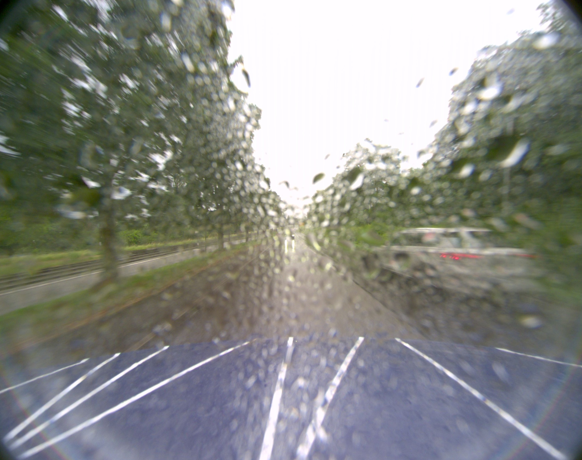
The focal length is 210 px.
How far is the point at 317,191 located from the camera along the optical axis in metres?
79.1

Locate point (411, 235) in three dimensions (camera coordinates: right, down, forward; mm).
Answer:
(6921, 290, 11885)

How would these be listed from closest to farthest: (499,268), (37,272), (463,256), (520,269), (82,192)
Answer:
(520,269) → (499,268) → (463,256) → (82,192) → (37,272)

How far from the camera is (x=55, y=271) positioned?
58.0 feet

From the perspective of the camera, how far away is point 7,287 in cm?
1361

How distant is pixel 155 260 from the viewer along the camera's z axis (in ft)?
67.8

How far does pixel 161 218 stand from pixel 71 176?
6.58m

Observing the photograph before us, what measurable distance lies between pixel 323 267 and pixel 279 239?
1107 inches

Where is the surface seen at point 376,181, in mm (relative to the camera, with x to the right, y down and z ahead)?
(13849, -7768, 33592)

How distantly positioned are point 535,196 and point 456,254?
13121mm

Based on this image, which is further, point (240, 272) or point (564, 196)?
point (564, 196)

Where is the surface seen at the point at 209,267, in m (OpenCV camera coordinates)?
(-3.58, 1.62, 9.06)

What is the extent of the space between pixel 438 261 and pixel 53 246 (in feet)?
199

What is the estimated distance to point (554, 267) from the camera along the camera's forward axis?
8.54 ft

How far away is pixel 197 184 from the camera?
13757 millimetres

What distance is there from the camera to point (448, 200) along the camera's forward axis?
19561 millimetres

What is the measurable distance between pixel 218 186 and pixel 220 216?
2.28 m

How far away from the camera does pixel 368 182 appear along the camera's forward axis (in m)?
38.4

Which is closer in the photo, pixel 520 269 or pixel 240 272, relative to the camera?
pixel 520 269

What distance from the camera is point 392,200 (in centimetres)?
2482

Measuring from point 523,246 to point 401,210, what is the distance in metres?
22.8

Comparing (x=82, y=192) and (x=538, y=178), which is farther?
(x=538, y=178)

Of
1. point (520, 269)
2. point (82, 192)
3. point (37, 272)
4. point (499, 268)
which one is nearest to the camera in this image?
point (520, 269)
